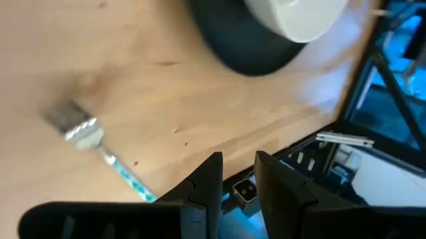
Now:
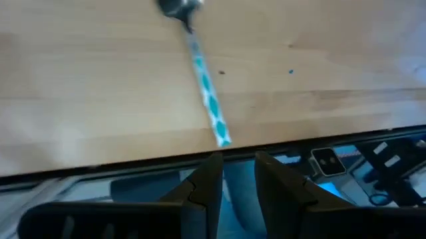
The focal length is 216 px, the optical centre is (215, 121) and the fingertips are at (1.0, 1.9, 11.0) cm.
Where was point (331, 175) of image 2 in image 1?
[251, 200]
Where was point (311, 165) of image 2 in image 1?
[237, 197]
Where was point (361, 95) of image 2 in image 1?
[246, 137]
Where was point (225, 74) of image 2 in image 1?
[139, 162]
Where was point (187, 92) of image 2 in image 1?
[115, 185]
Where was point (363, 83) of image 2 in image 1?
[242, 130]
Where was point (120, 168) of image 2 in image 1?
out of view
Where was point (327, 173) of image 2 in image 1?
[248, 199]
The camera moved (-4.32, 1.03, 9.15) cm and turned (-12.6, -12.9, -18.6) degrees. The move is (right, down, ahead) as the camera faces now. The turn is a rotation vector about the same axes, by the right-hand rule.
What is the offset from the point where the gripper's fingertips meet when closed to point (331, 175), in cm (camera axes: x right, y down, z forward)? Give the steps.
Match in image 1: (251, 200)
Lens distortion: small
With the camera's turn undone = (251, 200) rotated by (12.6, 12.9, 18.6) degrees = (279, 168)
Parallax in x = 279 - 331 = -52 px
Pixels from centre = 279 - 215 = 64 px
Depth = (focal length × move right - pixels from centre × move ahead) / parallax = (216 × (-4.32) - 64 × 9.15) / (-52) = (-933.12 - 585.6) / (-52) = -1518.72 / (-52) = 29.2 cm
Right of the camera ≈ 15.8 cm
Down from the camera ≈ 7.4 cm
From the fingertips = (right, down, depth) - fingertips = (15.8, 7.4, 29.2) - (1.0, 1.9, 11.0) = (14.8, 5.5, 18.2) cm
If I closed now, would that point be between the fingertips? no
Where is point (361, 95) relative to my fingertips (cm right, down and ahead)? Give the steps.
Match in image 1: (246, 137)
Lens distortion: small
With the camera's turn undone = (246, 137) rotated by (12.6, 12.9, 18.6) degrees = (298, 107)
Parallax in x = 298 - 361 = -63 px
Pixels from centre = 298 - 215 = 83 px
Depth = (focal length × move right - pixels from centre × move ahead) / parallax = (216 × (-4.32) - 83 × 9.15) / (-63) = (-933.12 - 759.45) / (-63) = -1692.57 / (-63) = 26.9 cm
Right of the camera ≈ 18.4 cm
Down from the camera ≈ -3.3 cm
From the fingertips = (right, down, depth) - fingertips = (18.4, -3.3, 26.9) - (1.0, 1.9, 11.0) = (17.4, -5.2, 15.9) cm
If I closed now, would that point be between the fingertips? no
